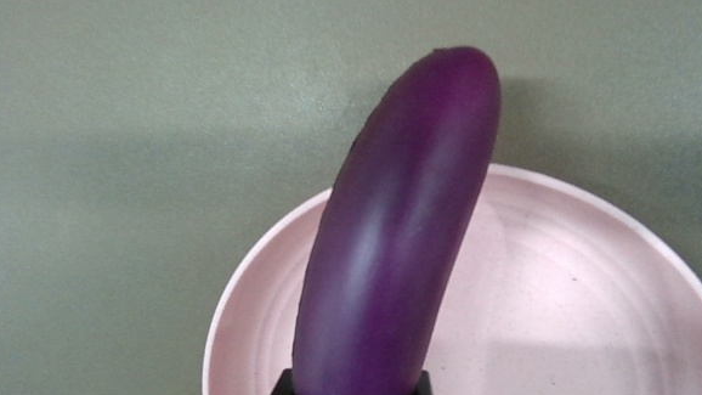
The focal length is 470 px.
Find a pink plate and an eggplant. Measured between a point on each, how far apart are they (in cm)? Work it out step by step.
Pink plate: at (581, 340), depth ≈ 17.3 cm
Eggplant: at (411, 176), depth ≈ 11.0 cm
Gap across the image ≈ 8.4 cm
Depth gap = 17.3 − 11.0 = 6.3 cm
Distance = √(gap across the image² + depth gap²) = √(8.4² + 6.3²) = 10.5 cm
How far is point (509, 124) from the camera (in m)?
0.17
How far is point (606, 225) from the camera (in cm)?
15.0
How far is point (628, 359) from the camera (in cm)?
16.9
